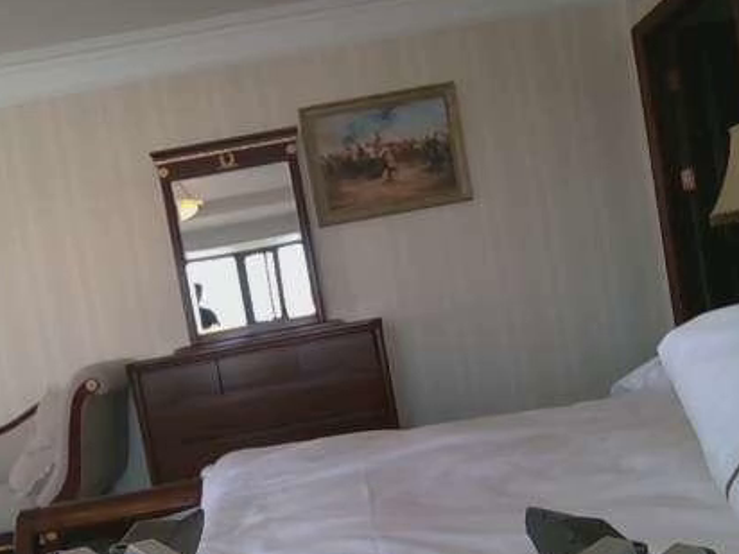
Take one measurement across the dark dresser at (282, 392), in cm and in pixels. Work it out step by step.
Real span ~ 113.9 cm
Endpoints: (140, 422), (388, 371)
Apparent span = sqrt((388 - 140)**2 + (422 - 371)**2) = 253 px
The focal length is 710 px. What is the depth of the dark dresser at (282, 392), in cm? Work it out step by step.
Depth = focal length * real span / apparent span = 710 * 113.9 / 253 = 319.6 cm
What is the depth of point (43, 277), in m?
3.616
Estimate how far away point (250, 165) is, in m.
3.563
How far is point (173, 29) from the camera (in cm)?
354.4
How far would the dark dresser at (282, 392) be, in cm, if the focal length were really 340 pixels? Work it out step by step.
Depth = focal length * real span / apparent span = 340 * 113.9 / 253 = 153.1 cm
